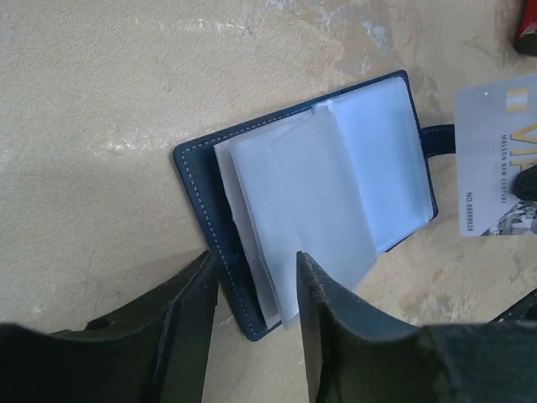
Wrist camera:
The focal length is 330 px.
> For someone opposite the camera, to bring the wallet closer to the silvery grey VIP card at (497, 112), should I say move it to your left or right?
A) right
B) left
B
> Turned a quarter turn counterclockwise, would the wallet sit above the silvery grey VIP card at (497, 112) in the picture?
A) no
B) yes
A
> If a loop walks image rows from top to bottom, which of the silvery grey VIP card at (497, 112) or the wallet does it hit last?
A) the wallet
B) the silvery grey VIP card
A
